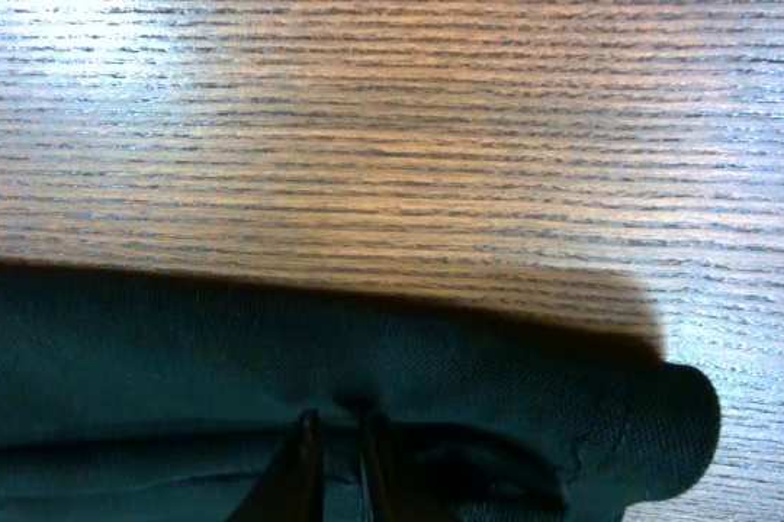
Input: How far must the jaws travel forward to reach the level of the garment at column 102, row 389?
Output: 15 mm in the pointing direction.
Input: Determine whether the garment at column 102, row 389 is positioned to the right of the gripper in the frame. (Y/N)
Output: N
